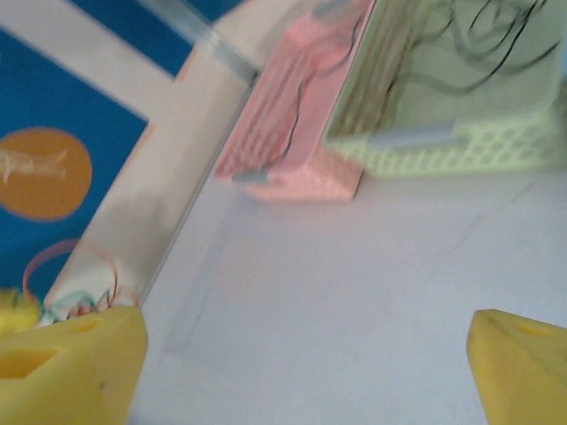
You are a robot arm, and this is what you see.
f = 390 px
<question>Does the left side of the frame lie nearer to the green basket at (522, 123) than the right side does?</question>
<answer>no</answer>
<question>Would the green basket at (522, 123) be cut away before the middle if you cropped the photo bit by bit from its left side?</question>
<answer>no</answer>
